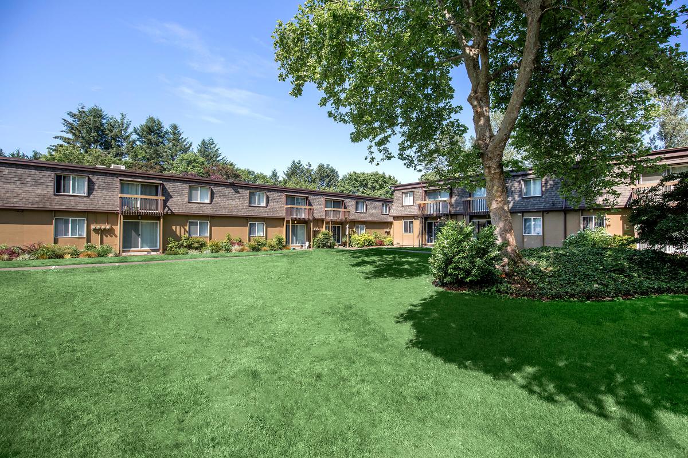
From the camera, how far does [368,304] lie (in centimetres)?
862

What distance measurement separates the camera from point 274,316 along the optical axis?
7.64 m

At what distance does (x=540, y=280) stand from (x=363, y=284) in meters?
5.67

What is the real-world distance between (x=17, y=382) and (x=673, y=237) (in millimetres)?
15449

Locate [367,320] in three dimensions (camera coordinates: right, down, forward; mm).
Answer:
(579, 2293, 7324)

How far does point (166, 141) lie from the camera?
6500 cm

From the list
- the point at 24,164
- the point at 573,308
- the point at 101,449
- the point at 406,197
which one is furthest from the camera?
the point at 406,197

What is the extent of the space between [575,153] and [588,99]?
314 centimetres

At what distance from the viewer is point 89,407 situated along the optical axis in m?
3.91

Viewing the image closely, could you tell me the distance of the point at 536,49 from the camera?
9.19m

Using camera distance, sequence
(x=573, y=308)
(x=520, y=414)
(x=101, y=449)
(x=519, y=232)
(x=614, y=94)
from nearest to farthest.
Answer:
(x=101, y=449) → (x=520, y=414) → (x=573, y=308) → (x=614, y=94) → (x=519, y=232)

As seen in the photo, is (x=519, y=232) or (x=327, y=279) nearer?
(x=327, y=279)

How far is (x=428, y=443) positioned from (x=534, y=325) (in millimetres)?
4318

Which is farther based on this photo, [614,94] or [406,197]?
[406,197]

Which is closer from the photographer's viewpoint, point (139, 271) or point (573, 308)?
point (573, 308)

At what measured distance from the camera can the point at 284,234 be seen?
89.5ft

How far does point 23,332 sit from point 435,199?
92.6 feet

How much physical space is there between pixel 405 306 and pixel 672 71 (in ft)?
28.5

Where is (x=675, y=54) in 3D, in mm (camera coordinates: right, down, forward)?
(8354, -4412, 7402)

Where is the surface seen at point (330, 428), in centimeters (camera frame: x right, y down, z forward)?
(-17, 252, 371)

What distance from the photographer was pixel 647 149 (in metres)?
10.1

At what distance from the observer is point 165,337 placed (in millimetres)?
6156

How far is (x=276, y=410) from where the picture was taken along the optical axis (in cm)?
403
